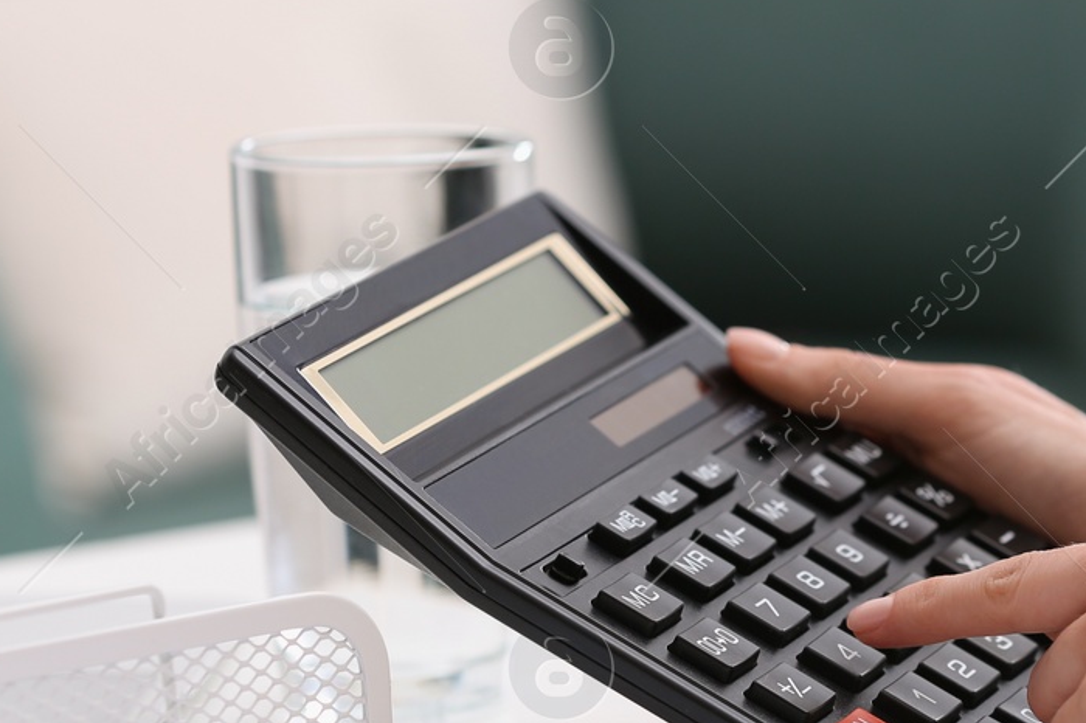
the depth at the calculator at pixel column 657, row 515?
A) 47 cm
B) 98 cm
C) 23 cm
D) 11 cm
B) 98 cm
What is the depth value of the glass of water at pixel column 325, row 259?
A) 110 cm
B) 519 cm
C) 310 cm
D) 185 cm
A) 110 cm
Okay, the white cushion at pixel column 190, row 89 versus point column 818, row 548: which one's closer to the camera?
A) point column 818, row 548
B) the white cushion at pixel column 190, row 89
A) point column 818, row 548
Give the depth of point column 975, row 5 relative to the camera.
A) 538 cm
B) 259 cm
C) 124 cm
B) 259 cm
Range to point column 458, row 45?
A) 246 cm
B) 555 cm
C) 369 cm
A) 246 cm
